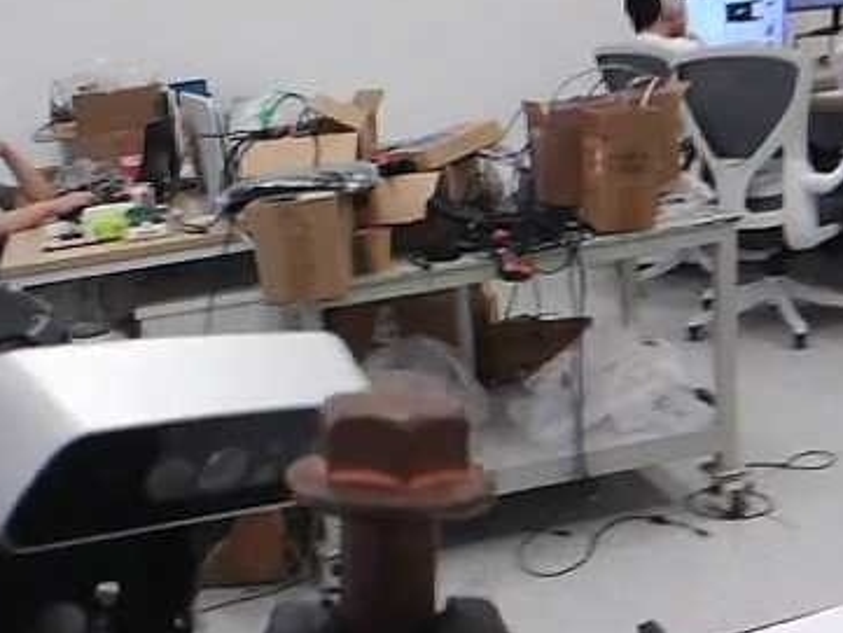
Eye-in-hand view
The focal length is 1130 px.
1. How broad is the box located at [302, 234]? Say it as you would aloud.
nineteen centimetres
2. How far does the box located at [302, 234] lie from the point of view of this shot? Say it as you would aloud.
two hundred nineteen centimetres
